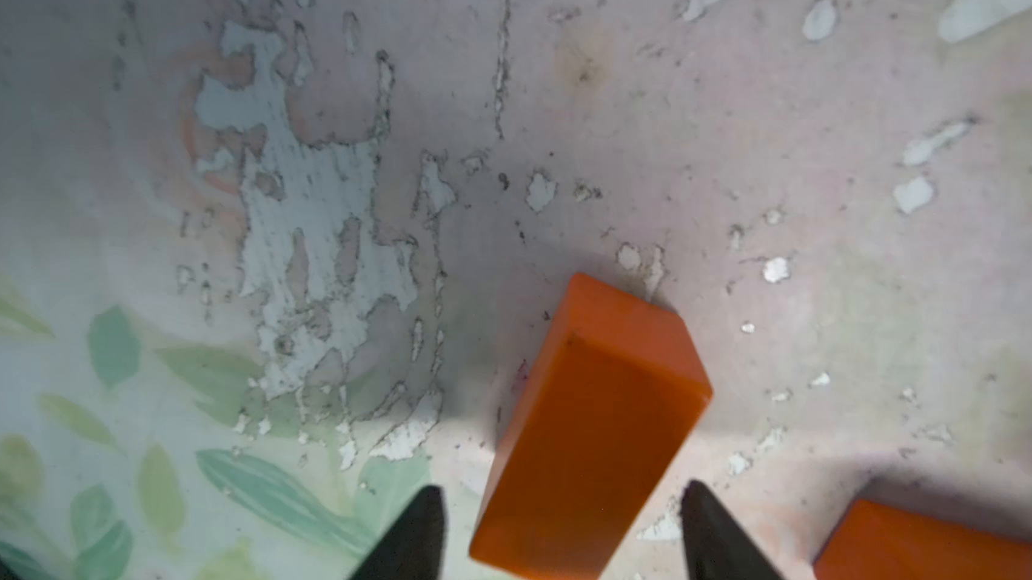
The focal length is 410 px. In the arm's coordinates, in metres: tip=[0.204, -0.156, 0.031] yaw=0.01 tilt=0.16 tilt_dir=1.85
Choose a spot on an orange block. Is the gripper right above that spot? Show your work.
Orange block: at (891, 551)
Going straight down, the gripper lands at: (565, 477)
Error right in the image ≈ 0.080 m
Error up in the image ≈ -0.020 m
Image right, in the arm's axes = (cos(yaw), sin(yaw)) = (cos(0.01), sin(0.01)) = (1.000, 0.010)
Image up, in the arm's axes = (-sin(yaw), cos(yaw)) = (-0.010, 1.000)
Move = error right * image right + error up * image up = 0.080 * (1.000, 0.010) + (-0.020) * (-0.010, 1.000) = (0.080, -0.019) m
Goal = tip + move = (0.204, -0.156) + (0.080, -0.019) = (0.284, -0.175) m
Length of the move = sqrt(0.080^2 + (-0.019)^2) = 0.082 m
Lined up (within 0.02 m)? 0.082 >= 0.02, so no
